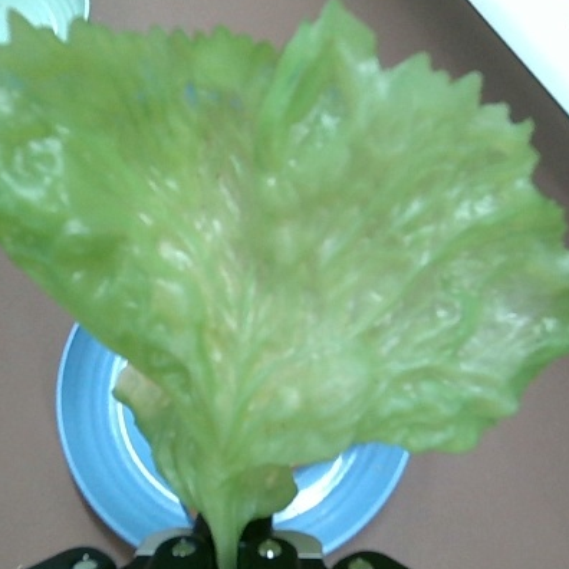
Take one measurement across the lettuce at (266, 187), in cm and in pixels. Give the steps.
Actual size ≈ 12.6 cm
Endpoints: (165, 32), (437, 449)
Apparent size = sqrt((437 - 165)^2 + (449 - 32)^2) = 498 px
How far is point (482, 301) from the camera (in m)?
0.134
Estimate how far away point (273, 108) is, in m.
0.127
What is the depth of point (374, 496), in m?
0.297
